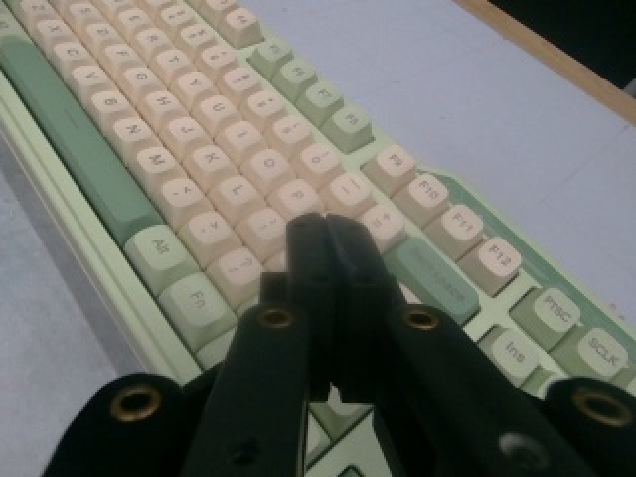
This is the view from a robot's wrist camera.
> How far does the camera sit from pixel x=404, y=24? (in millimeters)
348 millimeters.
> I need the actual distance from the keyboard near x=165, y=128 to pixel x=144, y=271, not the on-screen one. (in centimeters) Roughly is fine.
7 centimeters.
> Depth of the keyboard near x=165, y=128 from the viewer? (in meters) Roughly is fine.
0.18 meters.
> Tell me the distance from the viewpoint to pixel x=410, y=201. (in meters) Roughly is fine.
0.18 meters.
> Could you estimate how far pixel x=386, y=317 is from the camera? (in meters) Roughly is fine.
0.08 meters.
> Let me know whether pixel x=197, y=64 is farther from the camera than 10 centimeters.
Yep.
